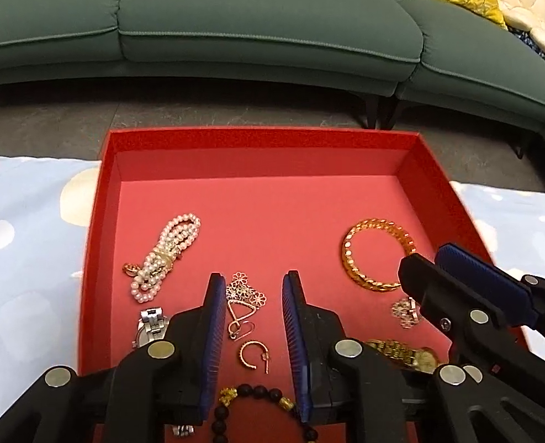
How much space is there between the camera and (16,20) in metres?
0.51

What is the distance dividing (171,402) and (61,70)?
84.3cm

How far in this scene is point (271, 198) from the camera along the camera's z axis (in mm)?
254

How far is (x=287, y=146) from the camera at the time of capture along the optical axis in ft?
0.80

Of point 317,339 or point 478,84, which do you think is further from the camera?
point 478,84

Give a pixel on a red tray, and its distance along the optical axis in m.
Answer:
(259, 144), 0.237 m

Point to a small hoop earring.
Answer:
[252, 354]

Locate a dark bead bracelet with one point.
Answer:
[265,442]

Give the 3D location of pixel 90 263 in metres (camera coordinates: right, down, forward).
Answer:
(-0.089, 0.022, 0.151)

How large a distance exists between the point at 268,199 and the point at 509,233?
0.24m

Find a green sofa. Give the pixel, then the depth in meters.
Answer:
[199, 11], 0.591 meters

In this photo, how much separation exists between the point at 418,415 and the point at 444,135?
1202 millimetres

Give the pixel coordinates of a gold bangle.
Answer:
[375,254]

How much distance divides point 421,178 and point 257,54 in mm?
535

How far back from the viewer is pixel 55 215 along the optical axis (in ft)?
0.68

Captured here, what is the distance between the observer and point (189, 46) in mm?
628

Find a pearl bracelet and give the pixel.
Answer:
(165, 252)

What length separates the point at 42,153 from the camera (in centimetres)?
73.7

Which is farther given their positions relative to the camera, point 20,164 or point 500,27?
point 500,27

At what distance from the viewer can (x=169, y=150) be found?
223mm

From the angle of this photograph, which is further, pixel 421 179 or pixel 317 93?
pixel 317 93

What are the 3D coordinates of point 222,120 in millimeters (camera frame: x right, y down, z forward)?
(-138, -280, 912)

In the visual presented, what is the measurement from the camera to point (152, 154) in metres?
0.22
